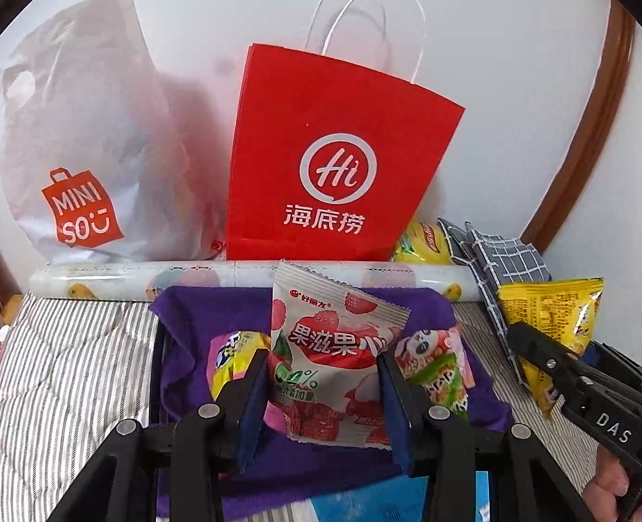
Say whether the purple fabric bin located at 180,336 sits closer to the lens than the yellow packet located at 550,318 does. no
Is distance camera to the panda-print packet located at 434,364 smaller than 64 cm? yes
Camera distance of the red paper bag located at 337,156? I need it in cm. roughly 28.7 cm
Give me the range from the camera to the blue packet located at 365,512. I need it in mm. roughly 124 mm
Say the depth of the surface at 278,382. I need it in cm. roughly 10.3 cm
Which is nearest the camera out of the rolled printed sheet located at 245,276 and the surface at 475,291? the rolled printed sheet located at 245,276
